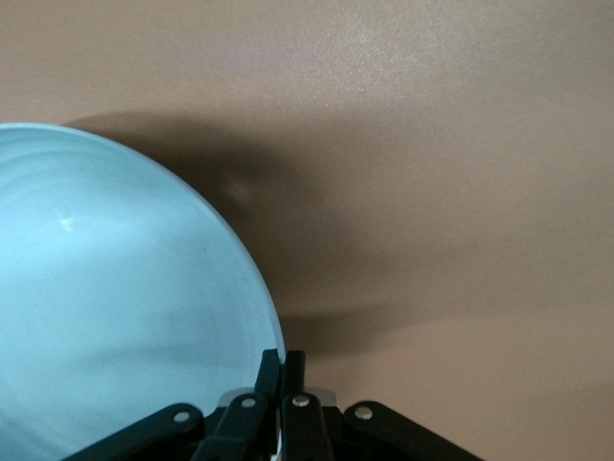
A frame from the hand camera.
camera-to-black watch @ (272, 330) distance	No black watch in this image.
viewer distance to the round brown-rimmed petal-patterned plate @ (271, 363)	Not in this picture.
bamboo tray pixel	No bamboo tray in this image.
